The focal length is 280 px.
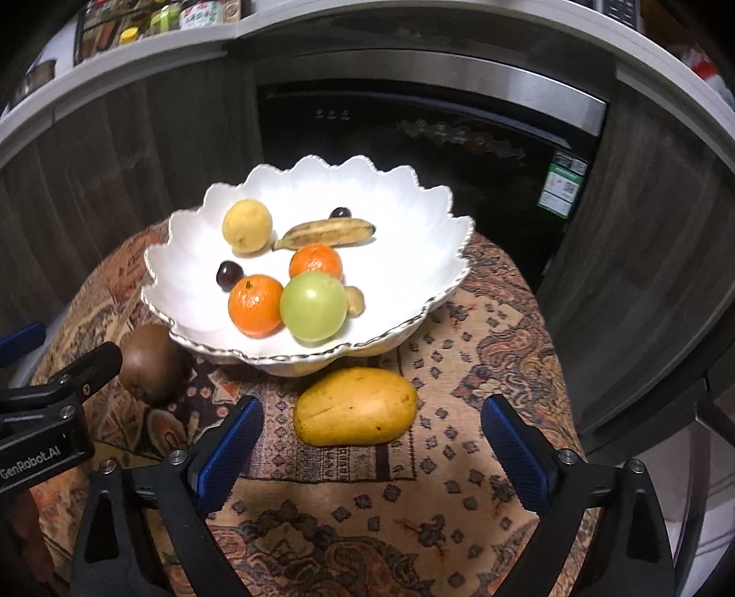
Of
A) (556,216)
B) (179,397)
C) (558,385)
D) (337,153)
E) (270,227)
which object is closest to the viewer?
(179,397)

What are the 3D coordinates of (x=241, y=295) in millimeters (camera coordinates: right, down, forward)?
(-95, -15, 192)

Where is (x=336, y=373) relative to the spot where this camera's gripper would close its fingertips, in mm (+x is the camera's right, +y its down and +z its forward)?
(-23, -2, 42)

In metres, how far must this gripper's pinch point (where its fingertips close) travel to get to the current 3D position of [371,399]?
0.026

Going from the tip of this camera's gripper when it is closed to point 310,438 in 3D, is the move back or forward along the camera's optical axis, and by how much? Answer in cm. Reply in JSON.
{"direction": "forward", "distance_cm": 2.4}

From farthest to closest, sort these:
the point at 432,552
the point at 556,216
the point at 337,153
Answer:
the point at 337,153 > the point at 556,216 > the point at 432,552

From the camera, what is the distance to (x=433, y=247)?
24.6 cm

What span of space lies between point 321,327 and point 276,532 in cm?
13.8

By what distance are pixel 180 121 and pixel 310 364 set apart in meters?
0.550

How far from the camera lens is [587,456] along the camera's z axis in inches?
18.65

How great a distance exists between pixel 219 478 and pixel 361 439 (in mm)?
96

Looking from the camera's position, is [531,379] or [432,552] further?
[531,379]

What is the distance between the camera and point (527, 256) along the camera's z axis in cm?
37.3

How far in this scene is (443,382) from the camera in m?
0.197

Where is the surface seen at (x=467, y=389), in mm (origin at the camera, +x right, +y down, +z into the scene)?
(71, 53, 194)

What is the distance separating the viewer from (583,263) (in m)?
0.319

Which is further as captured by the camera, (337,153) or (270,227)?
(337,153)

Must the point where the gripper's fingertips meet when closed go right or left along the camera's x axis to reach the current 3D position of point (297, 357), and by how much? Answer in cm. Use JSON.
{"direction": "left", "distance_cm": 3.6}

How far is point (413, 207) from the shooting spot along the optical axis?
28.2 centimetres

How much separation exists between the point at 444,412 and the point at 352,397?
0.230ft

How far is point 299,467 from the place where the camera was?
156 millimetres

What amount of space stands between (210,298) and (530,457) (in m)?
0.259

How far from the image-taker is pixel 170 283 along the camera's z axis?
194 millimetres

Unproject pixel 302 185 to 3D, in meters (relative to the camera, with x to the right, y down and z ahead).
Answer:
(-0.084, -0.160, 0.312)

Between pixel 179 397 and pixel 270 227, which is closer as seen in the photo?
pixel 179 397

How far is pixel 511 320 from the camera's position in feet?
0.779

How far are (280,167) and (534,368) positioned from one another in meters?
0.582
